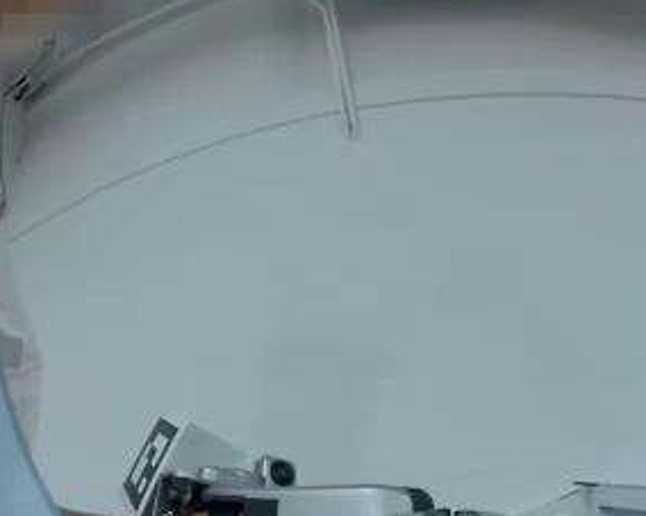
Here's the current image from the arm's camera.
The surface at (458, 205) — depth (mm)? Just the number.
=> 932
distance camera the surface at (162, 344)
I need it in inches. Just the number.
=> 39.5
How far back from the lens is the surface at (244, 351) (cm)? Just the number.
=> 92.0
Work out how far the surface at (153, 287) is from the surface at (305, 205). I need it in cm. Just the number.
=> 52.2
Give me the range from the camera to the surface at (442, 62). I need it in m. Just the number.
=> 1.208
